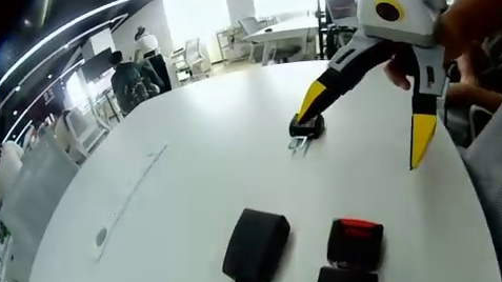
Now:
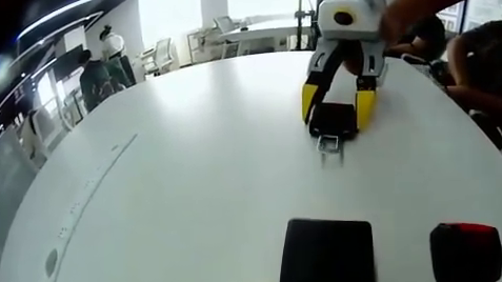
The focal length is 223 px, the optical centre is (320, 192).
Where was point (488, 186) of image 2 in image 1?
[421, 188]
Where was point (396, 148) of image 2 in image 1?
[343, 156]
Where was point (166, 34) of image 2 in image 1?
[195, 34]
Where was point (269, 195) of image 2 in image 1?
[245, 190]
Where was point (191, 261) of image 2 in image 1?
[196, 228]
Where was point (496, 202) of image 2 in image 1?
[422, 202]
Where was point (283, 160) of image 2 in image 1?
[259, 167]
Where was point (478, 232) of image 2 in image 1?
[359, 222]
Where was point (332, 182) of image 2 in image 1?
[284, 183]
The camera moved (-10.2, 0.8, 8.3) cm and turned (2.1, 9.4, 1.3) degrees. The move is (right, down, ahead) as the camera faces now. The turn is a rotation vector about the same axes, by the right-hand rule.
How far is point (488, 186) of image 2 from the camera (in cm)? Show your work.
In image 1: (421, 188)
Lens distortion: too large to triangulate
Depth by eye ≈ 19.3 cm
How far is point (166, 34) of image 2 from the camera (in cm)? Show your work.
In image 1: (195, 34)
Lens distortion: too large to triangulate
Depth by eye ≈ 255.6 cm
